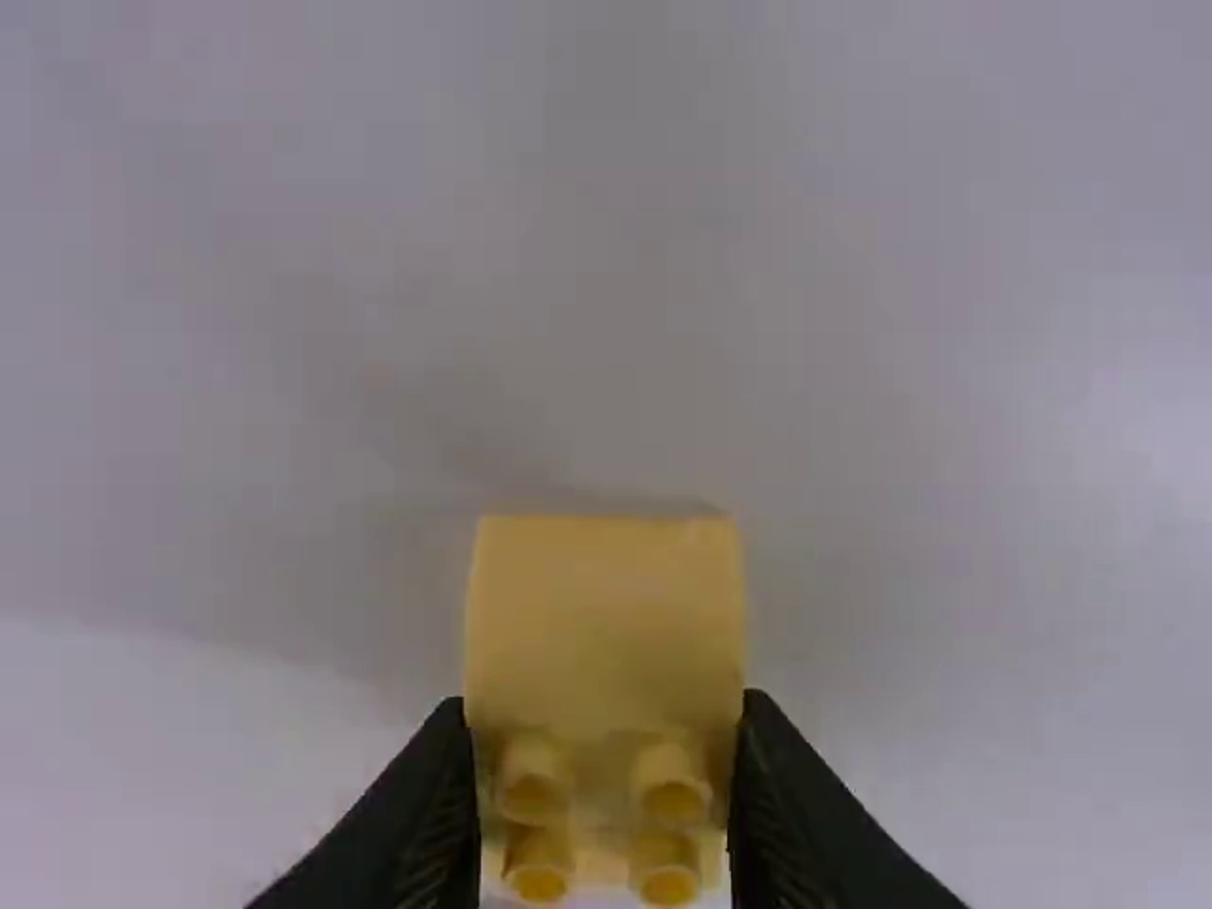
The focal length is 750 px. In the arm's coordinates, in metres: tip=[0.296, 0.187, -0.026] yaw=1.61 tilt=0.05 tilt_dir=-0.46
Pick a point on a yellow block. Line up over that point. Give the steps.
Yellow block: pixel (606, 614)
Where the gripper would land: (613, 735)
Offset right in the image ≈ 0.000 m
Offset up in the image ≈ 0.021 m
Image right, in the arm's axes = (cos(yaw), sin(yaw)) = (cos(1.61), sin(1.61)) = (-0.039, 0.999)
Image up, in the arm's axes = (-sin(yaw), cos(yaw)) = (-0.999, -0.039)
Move = offset right × image right + offset up × image up = 0.000 × (-0.039, 0.999) + 0.021 × (-0.999, -0.039) = (-0.021, -0.001) m
Target = tip + move = (0.296, 0.187) + (-0.021, -0.001) = (0.275, 0.186) m
Distance to move = √((-0.021)² + (-0.001)²) = 0.021 m
Already lined up (within 0.02 m)? 0.021 ≥ 0.02, so no
